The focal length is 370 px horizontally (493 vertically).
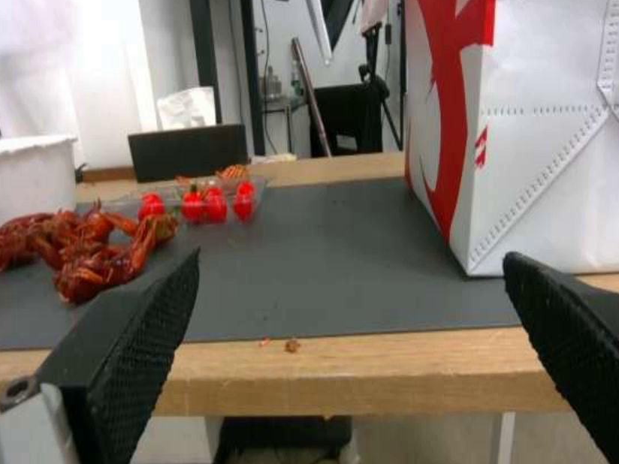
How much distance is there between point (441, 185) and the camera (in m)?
0.35

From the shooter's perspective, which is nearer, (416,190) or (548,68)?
(548,68)

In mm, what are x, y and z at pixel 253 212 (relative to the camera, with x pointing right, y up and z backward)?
(-77, 20, -520)

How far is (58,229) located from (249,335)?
318mm

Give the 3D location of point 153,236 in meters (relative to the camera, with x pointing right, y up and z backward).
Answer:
(-0.181, -0.004, -0.434)

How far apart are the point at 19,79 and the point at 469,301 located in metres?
1.09

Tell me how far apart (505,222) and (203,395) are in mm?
239

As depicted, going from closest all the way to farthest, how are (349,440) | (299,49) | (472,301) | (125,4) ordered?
(472,301), (125,4), (349,440), (299,49)

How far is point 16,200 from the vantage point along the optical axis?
1.753 feet

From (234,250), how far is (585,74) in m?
0.34

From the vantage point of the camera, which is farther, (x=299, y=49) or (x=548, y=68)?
(x=299, y=49)

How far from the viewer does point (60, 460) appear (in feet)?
0.21

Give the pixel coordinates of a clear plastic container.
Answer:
(208, 198)

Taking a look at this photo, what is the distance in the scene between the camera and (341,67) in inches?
113.19

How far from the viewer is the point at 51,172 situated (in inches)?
22.47

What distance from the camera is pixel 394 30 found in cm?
250.2

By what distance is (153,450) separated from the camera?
1.17 m

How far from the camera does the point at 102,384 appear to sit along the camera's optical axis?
0.245ft
